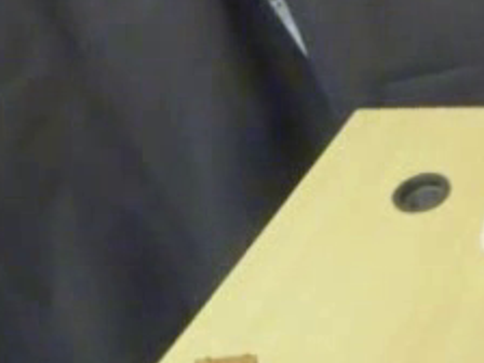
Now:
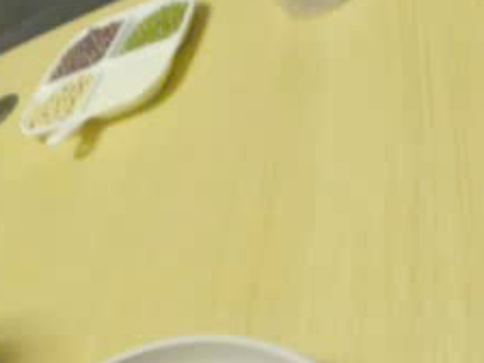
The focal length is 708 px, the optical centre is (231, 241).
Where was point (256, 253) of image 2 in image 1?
out of view
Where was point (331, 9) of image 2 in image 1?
out of view
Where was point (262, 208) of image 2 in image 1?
out of view
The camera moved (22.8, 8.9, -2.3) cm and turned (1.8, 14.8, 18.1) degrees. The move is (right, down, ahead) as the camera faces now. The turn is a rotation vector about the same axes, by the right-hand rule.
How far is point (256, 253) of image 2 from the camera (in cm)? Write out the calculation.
Match in image 1: out of view, so can't triangulate
Depth by eye ~ 36.4 cm
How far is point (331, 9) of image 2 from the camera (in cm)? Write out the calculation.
Match in image 1: out of view, so can't triangulate
Depth by eye ~ 48.3 cm
